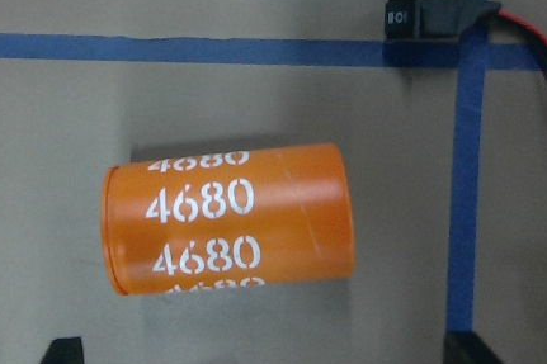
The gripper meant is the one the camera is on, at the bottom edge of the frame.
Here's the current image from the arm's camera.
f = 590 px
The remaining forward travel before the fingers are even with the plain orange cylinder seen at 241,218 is 1.1 in.
